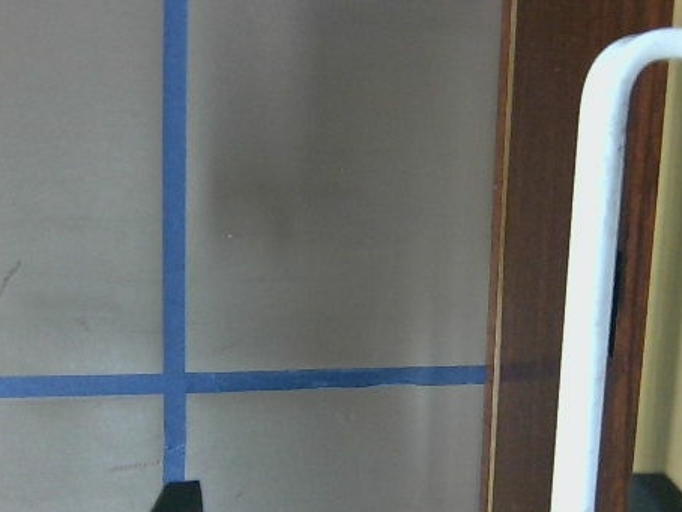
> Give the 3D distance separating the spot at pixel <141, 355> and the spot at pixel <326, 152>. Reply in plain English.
They're about 12.7 centimeters apart.
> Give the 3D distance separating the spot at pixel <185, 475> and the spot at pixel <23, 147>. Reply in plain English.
They're about 16.8 centimeters apart.
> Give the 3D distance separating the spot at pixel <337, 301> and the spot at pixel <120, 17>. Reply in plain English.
They're about 15.9 centimeters apart.
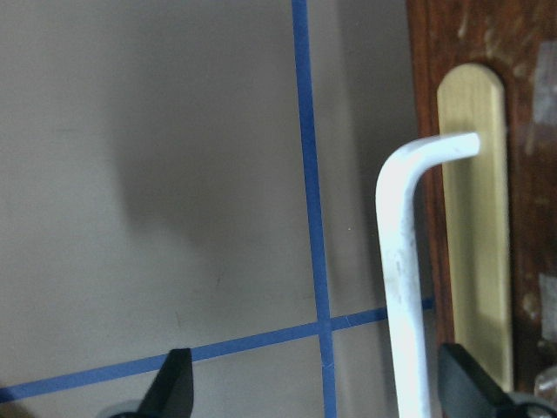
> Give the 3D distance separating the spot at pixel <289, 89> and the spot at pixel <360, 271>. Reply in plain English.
They're about 13.9 centimeters apart.
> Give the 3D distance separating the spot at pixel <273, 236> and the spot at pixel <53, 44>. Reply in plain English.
They're about 17.1 centimeters apart.
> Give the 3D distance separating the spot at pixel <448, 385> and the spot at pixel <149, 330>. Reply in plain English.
They're about 19.2 centimeters apart.
